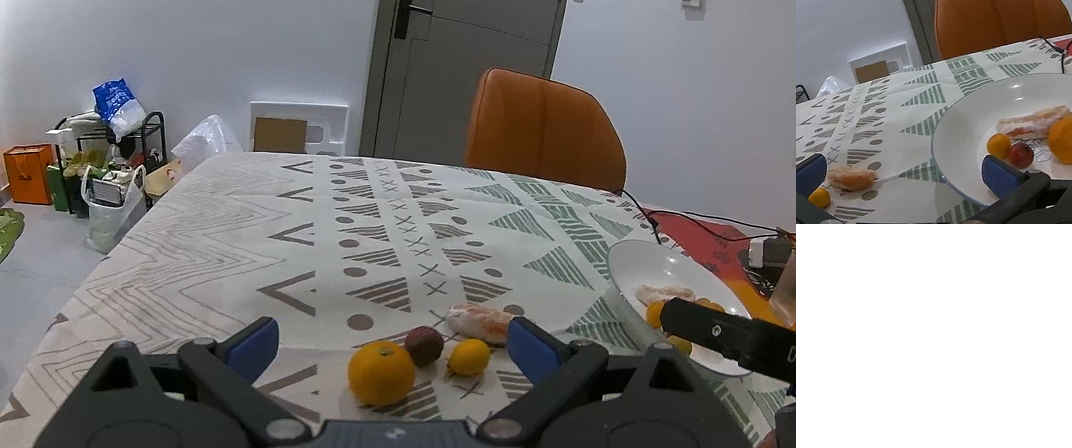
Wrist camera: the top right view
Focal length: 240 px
Prompt: camera to point 971,80 distance pls
Response: 40.5 cm

Prompt: depth of point 1007,22
Response: 75.5 cm

Prompt: What is the distance between the camera and point 1038,95?
Response: 28.1 cm

Prompt: In this picture, how far from the camera is the glossy white plate seen at 964,126?
Response: 27.1 cm

Prompt: Depth reading at point 936,179?
Response: 24.3 cm

Prompt: i need the depth for point 813,184
Response: 10.7 cm

Prompt: What depth does the camera see point 834,12 at?
Response: 154.8 cm

